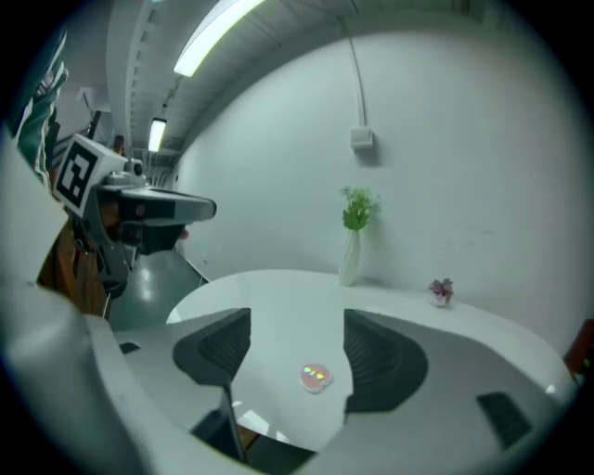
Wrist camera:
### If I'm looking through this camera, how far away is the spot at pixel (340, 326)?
About 30.0 centimeters from the camera.

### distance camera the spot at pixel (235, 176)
Somewhere near 99.8 centimeters.

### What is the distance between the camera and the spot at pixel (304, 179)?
Around 65.6 centimeters.

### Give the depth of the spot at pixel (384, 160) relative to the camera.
Roughly 44.4 centimeters from the viewpoint.

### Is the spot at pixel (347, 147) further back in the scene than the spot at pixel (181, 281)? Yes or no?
no

